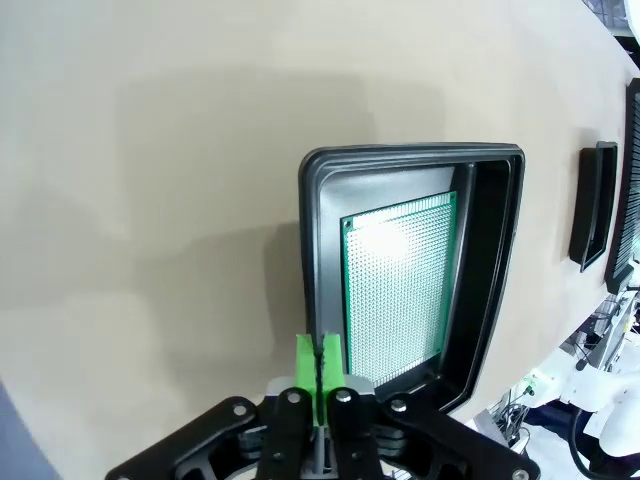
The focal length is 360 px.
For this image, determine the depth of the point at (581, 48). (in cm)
About 34.7 cm.
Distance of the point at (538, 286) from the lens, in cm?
About 41.1 cm.
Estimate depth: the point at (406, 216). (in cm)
About 17.0 cm.
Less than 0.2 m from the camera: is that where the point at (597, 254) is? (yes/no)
No.
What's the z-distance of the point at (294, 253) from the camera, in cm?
About 21.0 cm.
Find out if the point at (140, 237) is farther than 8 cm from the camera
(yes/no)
Yes.
